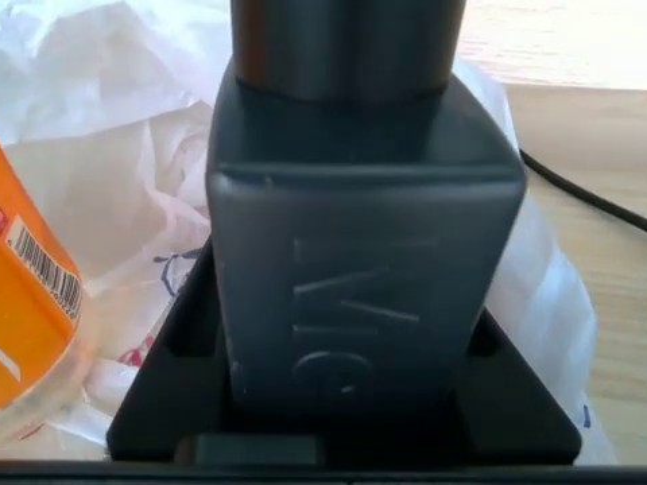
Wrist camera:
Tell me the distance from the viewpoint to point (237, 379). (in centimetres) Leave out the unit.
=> 6.9
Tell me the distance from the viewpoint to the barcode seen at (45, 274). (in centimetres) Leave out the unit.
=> 12.4
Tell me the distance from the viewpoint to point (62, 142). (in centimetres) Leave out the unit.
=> 18.7
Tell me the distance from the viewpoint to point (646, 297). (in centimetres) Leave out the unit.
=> 18.0
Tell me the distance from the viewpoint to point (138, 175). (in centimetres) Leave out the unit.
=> 20.5
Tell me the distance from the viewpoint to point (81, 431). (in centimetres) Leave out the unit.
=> 13.4
